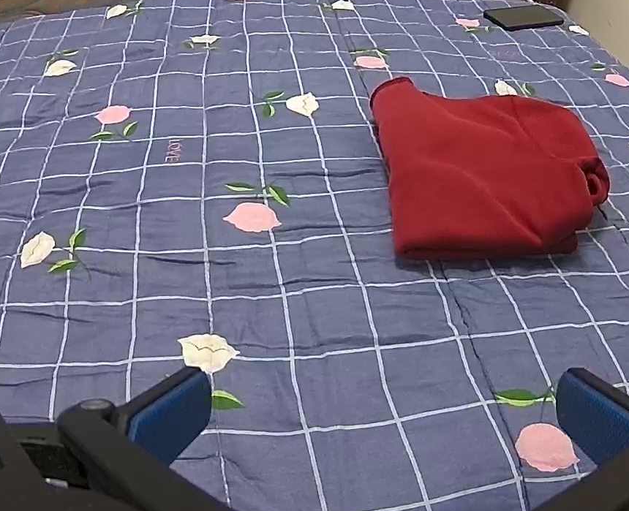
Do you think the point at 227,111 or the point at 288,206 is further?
the point at 227,111

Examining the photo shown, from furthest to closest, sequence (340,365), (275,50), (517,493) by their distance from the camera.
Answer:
(275,50)
(340,365)
(517,493)

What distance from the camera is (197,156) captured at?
2.037 ft

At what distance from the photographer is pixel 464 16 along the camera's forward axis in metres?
0.925

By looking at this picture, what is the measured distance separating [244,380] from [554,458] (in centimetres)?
24.9

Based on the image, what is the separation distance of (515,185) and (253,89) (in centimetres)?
38.7

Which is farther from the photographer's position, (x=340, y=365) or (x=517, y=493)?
(x=340, y=365)

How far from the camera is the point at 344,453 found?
1.233 ft

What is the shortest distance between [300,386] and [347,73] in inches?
19.61

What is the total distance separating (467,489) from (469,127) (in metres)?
0.391

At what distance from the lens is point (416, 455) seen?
372 mm

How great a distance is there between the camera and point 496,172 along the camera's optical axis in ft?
1.732

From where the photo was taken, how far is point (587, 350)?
16.79 inches

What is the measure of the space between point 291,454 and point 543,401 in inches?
7.97

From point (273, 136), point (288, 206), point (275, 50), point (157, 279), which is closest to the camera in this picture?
point (157, 279)

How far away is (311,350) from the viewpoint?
43.9 centimetres

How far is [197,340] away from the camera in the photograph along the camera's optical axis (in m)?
0.443

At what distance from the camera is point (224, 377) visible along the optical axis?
0.419m

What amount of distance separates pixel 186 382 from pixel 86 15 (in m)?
0.998

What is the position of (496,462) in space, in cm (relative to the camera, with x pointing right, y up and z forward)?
(13.1, -15.5, 36.4)

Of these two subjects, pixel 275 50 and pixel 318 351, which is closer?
pixel 318 351

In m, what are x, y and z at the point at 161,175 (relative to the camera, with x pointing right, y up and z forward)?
(-0.176, 0.090, 0.596)

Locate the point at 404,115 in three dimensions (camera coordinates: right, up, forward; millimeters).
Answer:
(100, 158, 591)
